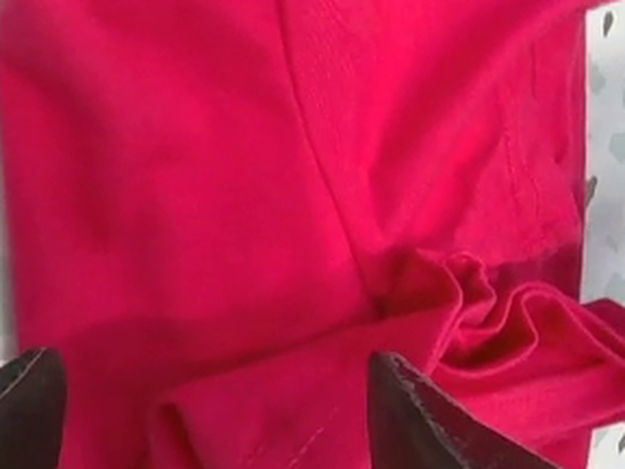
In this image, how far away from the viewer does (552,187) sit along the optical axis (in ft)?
0.852

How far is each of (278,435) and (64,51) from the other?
9.2cm

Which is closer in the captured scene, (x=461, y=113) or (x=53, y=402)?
(x=53, y=402)

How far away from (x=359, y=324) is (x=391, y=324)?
0.014 metres

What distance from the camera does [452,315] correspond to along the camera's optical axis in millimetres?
207

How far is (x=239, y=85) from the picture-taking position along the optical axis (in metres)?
0.192

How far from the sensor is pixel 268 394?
0.609 feet

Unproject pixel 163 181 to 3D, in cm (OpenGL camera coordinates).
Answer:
(-3.3, 1.2, -18.7)

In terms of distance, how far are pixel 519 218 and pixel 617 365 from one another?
1.99 inches

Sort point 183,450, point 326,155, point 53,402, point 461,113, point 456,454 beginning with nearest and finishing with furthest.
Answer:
point 456,454 → point 53,402 → point 183,450 → point 326,155 → point 461,113

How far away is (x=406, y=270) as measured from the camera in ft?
0.737

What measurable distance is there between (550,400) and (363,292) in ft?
0.206

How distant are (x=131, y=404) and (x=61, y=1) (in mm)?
88

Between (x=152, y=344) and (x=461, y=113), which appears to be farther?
(x=461, y=113)

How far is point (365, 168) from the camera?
0.734 feet

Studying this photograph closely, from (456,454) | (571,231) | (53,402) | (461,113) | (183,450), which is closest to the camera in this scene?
(456,454)

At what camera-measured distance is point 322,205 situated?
0.210 m

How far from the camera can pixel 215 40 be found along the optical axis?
0.616ft

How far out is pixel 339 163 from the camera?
0.214 metres

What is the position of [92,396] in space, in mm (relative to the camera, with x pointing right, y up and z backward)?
(-48, -35, -183)

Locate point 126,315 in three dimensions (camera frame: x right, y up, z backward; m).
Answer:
(-0.041, -0.018, -0.185)

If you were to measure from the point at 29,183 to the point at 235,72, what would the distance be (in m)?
0.052

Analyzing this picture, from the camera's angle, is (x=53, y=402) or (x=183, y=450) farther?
(x=183, y=450)
